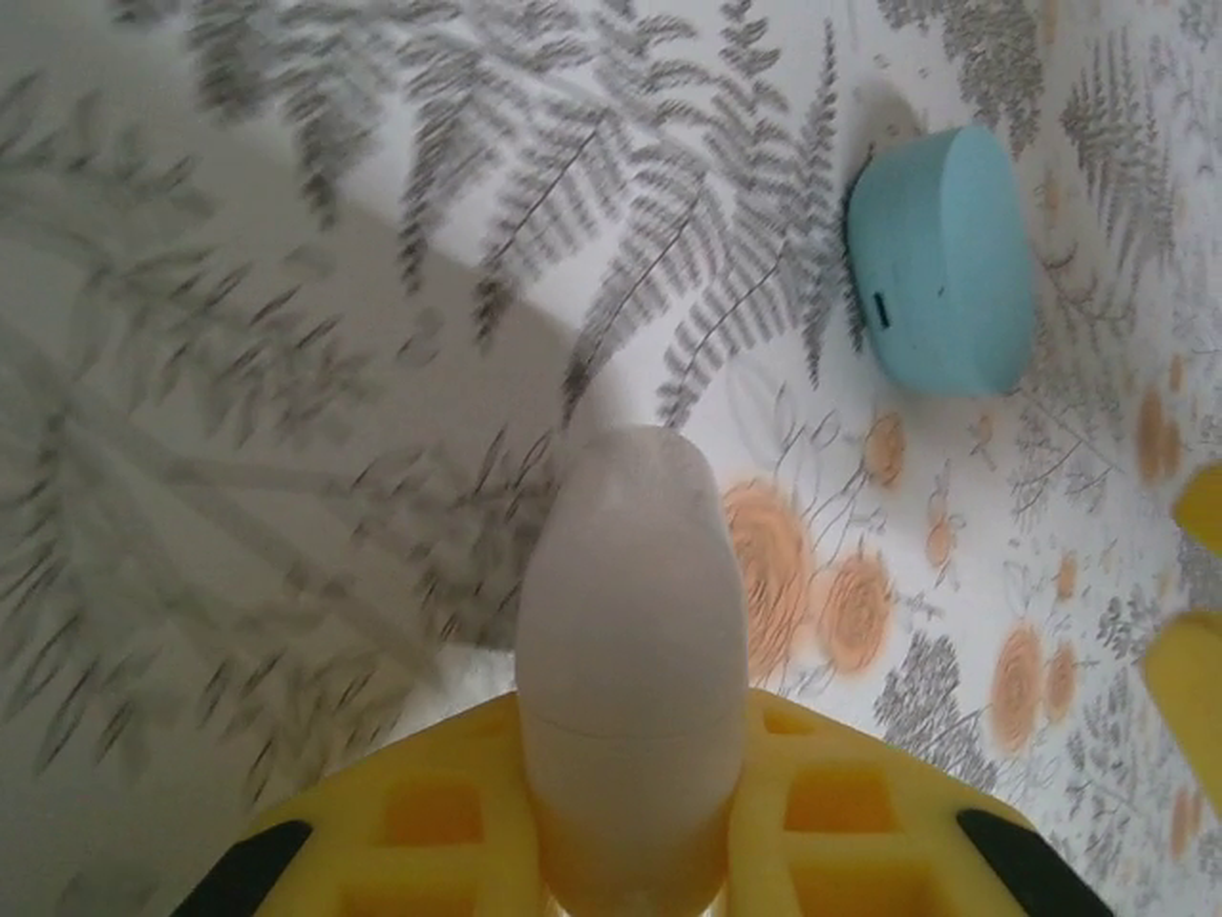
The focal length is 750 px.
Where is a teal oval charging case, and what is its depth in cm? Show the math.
Pixel: (940, 258)
Endpoints: (917, 140), (966, 394)
Size in the image = sqrt((966 - 917)^2 + (394 - 140)^2) = 259 px
Real size ≈ 5.6 cm
Depth = focal length * real size / size in the image = 750 * 5.6 / 259 = 16.2 cm
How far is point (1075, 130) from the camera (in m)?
0.26
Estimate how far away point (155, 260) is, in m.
0.08
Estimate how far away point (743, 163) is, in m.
0.14
